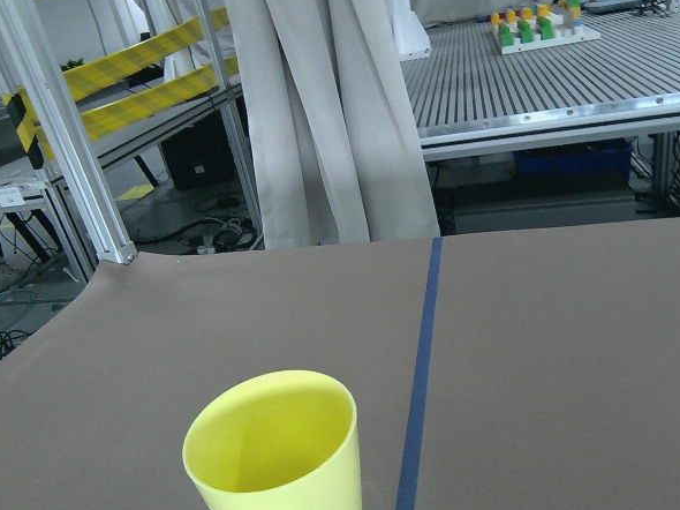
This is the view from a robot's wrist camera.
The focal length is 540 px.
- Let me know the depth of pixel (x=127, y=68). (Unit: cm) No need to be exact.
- 182cm.
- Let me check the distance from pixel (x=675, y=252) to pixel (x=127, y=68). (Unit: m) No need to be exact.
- 1.81m.
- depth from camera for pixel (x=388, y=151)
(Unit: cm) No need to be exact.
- 109cm.
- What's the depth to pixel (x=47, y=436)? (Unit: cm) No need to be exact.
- 40cm.
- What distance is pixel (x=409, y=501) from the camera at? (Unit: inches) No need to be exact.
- 11in.
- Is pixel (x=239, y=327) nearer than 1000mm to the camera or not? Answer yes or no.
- Yes.
